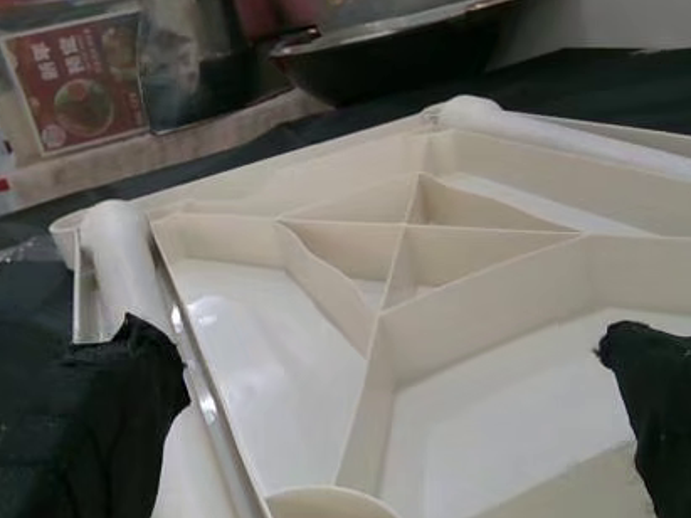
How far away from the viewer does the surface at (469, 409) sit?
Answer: roughly 22.8 cm
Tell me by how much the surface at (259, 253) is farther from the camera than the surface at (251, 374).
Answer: roughly 12.3 cm
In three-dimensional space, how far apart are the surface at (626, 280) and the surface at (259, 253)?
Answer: roughly 21.3 cm
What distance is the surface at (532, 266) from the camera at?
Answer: roughly 25.8 cm
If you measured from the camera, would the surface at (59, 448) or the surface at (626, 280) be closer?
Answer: the surface at (59, 448)
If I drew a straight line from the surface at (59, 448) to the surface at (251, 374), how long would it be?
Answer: roughly 21.6 cm
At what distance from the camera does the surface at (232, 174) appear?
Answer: roughly 52.5 cm
